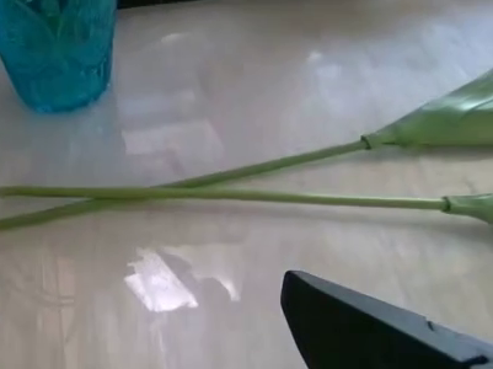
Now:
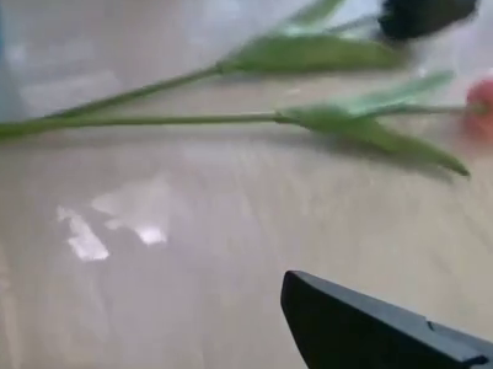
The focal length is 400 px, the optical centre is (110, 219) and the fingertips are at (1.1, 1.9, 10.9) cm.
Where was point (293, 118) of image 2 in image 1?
[469, 209]
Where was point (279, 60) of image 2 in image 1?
[445, 137]
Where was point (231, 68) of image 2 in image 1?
[382, 143]
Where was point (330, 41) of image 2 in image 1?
out of view
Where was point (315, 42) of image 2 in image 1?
[491, 118]
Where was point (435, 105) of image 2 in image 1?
out of view
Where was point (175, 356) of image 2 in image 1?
out of view
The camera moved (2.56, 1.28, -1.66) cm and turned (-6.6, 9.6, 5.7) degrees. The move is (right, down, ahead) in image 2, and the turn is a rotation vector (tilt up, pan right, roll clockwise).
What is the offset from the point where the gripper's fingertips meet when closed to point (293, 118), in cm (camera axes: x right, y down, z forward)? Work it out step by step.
In image 1: (469, 209)
Lens distortion: small
Without the rotation = (469, 209) rotated by (6.6, -9.6, -5.7) degrees = (362, 138)
Disparity in x = 362 - 293 = 69 px
Pixels from centre = 362 - 110 = 252 px
Depth = (focal length * move right - pixels from centre * move ahead) / disparity = (400 * 2.56 - 252 * (-1.66)) / 69 = (1024 - (-418.32)) / 69 = 1442.32 / 69 = 20.9 cm
Right of the camera = (x - centre x) * depth / focal length = (293 - 110) * 20.9 / 400 = 9.6 cm
Down from the camera = (y - centre y) * depth / focal length = (118 - 219) * 20.9 / 400 = -5.3 cm
Offset = (right, down, depth) - fingertips = (9.6, -5.3, 20.9) - (1.1, 1.9, 10.9) = (8.5, -7.2, 10.0) cm
Between the fingers? no
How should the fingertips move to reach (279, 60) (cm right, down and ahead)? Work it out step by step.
In image 1: (445, 137)
Lens distortion: small
Without the rotation = (445, 137) rotated by (6.6, -9.6, -5.7) degrees = (342, 72)
Disparity in x = 342 - 279 = 63 px
Pixels from centre = 342 - 110 = 232 px
Depth = (focal length * move right - pixels from centre * move ahead) / disparity = (400 * 2.56 - 232 * (-1.66)) / 63 = (1024 - (-385.12)) / 63 = 1409.12 / 63 = 22.4 cm
Right of the camera = (x - centre x) * depth / focal length = (279 - 110) * 22.4 / 400 = 9.5 cm
Down from the camera = (y - centre y) * depth / focal length = (60 - 219) * 22.4 / 400 = -8.9 cm
Offset = (right, down, depth) - fingertips = (9.5, -8.9, 22.4) - (1.1, 1.9, 10.9) = (8.4, -10.8, 11.5) cm
Between the fingers? no
